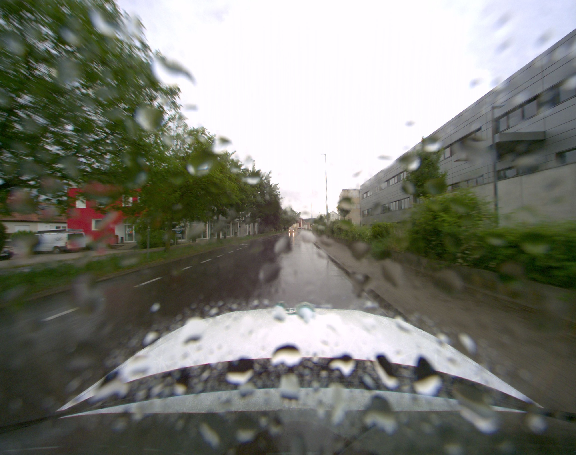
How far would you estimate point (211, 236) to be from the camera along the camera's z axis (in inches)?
1204

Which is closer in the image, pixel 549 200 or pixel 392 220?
pixel 392 220

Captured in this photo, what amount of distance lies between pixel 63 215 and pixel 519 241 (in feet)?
43.7

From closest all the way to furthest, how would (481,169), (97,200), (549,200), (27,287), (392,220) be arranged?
(27,287), (97,200), (392,220), (549,200), (481,169)

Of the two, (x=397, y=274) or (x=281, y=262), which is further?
(x=281, y=262)

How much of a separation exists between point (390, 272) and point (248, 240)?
70.6 ft

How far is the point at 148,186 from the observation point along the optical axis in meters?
8.86

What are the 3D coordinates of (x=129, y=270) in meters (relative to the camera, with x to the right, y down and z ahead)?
(-5.66, 1.54, 7.51)

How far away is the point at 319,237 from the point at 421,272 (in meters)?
23.2

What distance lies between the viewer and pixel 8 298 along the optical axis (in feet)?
14.7

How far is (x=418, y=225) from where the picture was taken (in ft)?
19.1

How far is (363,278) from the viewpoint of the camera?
5972mm

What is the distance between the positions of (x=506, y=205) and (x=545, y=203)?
6.59ft

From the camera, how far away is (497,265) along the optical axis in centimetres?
409

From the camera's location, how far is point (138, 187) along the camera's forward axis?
791 cm

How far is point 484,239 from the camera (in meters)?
4.24

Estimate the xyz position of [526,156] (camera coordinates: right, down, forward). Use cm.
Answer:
(1575, -463, 1447)

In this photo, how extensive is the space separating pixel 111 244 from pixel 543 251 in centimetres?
3176

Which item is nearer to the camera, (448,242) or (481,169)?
(448,242)

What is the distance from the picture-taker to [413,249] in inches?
274

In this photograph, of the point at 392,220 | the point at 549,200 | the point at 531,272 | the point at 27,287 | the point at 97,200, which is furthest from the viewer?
the point at 549,200

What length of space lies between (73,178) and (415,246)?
10336 mm

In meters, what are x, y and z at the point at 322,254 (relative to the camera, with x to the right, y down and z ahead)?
(1.78, 1.61, 12.42)
